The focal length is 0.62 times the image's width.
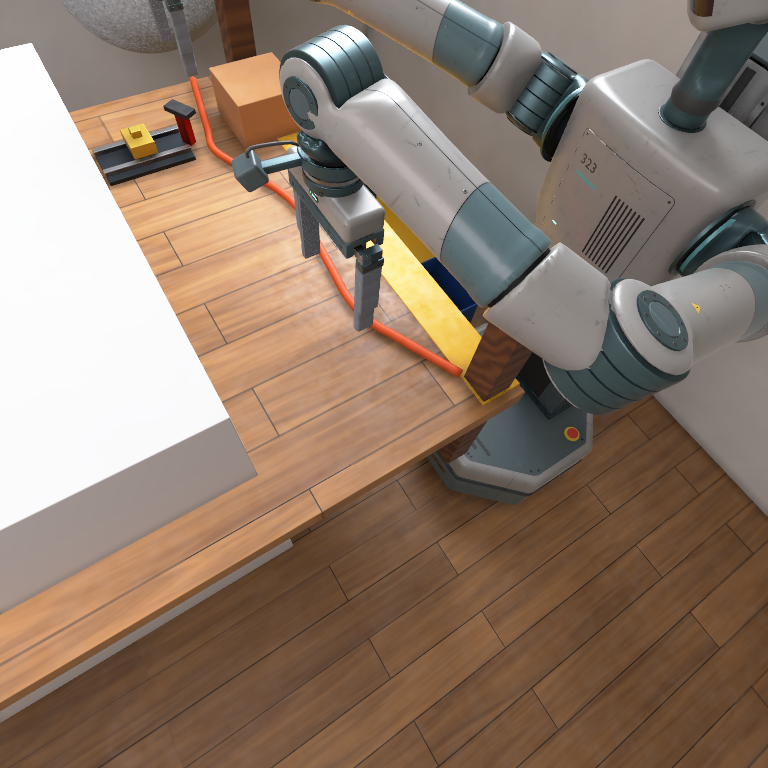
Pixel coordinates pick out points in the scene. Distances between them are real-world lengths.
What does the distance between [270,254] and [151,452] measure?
64.3cm

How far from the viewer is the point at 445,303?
110.8cm

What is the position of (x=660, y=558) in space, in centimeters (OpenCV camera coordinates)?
(91.7, 57.9, 161.6)

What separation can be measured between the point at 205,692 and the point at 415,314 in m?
1.185

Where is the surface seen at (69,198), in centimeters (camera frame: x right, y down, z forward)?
(-53.6, -31.6, 83.1)

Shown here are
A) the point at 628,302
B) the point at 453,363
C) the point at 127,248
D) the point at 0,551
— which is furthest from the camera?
the point at 453,363

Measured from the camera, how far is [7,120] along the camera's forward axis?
0.910 meters

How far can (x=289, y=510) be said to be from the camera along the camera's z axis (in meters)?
0.870

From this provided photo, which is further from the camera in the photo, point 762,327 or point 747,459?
point 747,459

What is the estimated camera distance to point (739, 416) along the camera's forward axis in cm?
163.1

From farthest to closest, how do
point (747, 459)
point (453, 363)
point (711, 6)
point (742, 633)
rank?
point (747, 459) > point (742, 633) > point (453, 363) > point (711, 6)

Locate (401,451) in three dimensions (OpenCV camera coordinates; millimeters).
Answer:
(34, 130, 938)

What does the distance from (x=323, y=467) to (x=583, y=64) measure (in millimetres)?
1526

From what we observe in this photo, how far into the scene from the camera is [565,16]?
60.11 inches

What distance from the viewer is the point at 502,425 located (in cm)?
151.3

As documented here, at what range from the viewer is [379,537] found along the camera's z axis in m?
1.579

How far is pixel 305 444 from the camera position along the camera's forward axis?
0.930m

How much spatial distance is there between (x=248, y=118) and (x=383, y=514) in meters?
1.219

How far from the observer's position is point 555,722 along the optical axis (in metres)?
1.378

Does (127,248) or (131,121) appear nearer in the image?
(127,248)

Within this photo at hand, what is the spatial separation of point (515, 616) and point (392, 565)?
40.5 cm

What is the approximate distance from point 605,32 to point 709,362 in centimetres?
108.1
